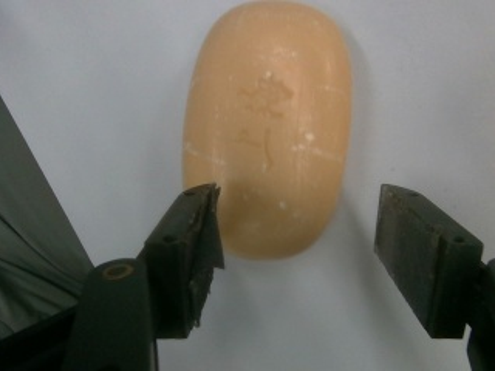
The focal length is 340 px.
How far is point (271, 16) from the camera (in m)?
0.114
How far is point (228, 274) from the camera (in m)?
0.138
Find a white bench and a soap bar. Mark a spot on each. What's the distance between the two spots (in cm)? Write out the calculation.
White bench: pixel (472, 93), depth ~ 12.5 cm
Soap bar: pixel (269, 127), depth ~ 11.1 cm
Difference in the image plane ~ 7.8 cm
Depth difference = 12.5 - 11.1 = 1.4 cm
Straight-line distance = sqrt(difference in the image plane**2 + depth difference**2) = sqrt(7.8**2 + 1.4**2) = 7.9 cm
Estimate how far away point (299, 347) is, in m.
0.135
